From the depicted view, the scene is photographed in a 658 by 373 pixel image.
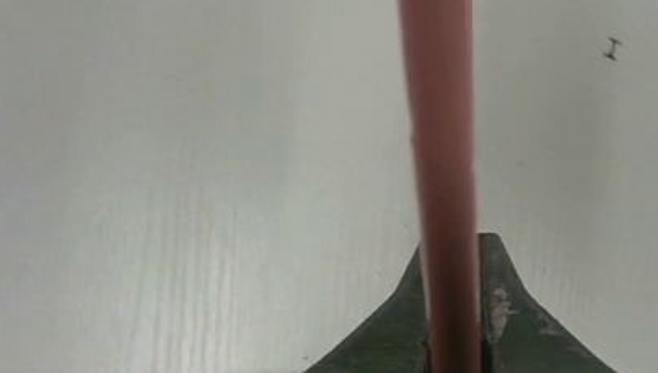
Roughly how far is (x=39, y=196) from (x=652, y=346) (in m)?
0.28

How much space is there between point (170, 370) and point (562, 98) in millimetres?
208

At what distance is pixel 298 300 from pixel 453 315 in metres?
0.22

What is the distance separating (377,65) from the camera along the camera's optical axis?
31.4 centimetres

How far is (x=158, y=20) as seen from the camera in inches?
12.43

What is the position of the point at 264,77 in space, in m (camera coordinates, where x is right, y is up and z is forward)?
(-0.026, 0.047, 0.315)

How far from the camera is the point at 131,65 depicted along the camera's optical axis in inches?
12.43

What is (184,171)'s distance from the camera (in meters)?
0.32

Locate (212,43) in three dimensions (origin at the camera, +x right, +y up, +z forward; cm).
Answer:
(-4.8, 6.2, 31.6)

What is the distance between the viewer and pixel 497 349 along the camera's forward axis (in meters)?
0.09

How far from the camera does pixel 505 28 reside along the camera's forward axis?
314 mm

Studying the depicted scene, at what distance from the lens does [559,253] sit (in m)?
0.31

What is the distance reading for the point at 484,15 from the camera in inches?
12.35

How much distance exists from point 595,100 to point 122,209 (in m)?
0.21

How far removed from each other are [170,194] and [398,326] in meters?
0.23

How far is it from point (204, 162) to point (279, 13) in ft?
0.23

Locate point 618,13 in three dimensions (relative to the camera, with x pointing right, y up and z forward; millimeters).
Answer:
(137, 82, 313)

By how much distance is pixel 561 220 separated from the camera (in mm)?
313
